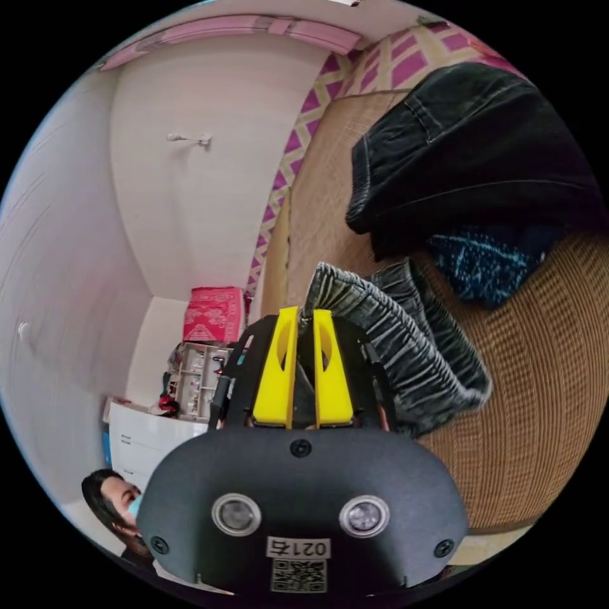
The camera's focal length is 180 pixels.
[request] Estimate the distance from the camera to the surface at (175, 305).
[reply] 4.35 m.
[request] Which sits further from the lens, the surface at (281, 188) or the surface at (214, 315)?
[reply] The surface at (214, 315) is deeper.
[request] How long would a straight line from the surface at (188, 232) to the surface at (203, 254) be?
[reply] 0.58 m or so.
[request] how far away is the surface at (203, 254) from the camera in this shot
[reply] Roughly 3.26 m from the viewpoint.
